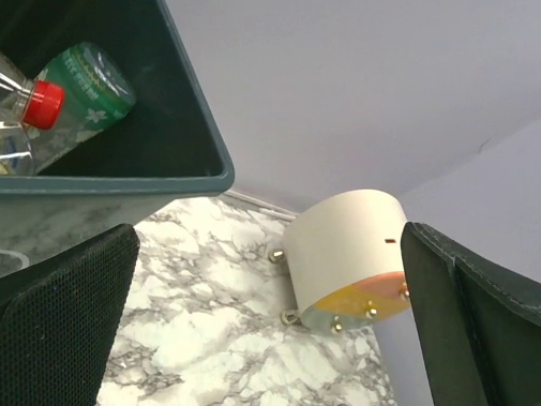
After a vertical flip of this frame, where would the red cap located at x=47, y=95 appear: left or right? Answer: Left
If the robot was trying to centre the red cap located at x=47, y=95, did its aim overshoot to the right? Answer: Yes
